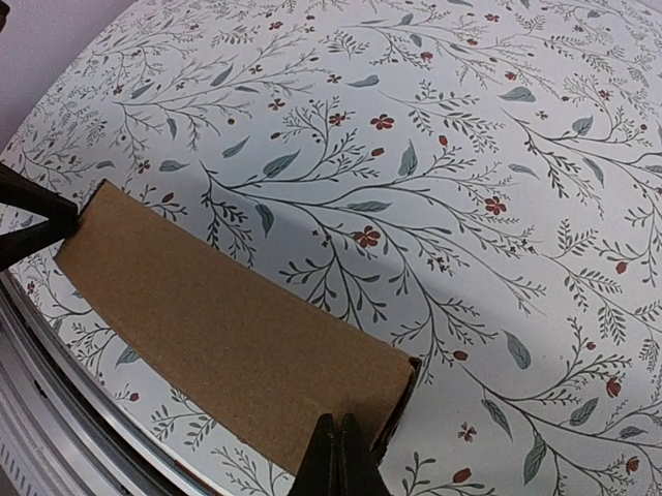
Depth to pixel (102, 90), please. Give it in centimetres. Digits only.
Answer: 36.0
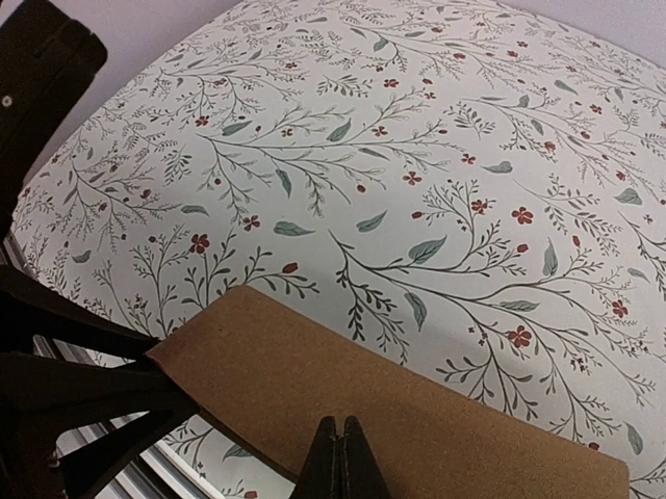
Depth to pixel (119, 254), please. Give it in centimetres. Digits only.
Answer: 27.9
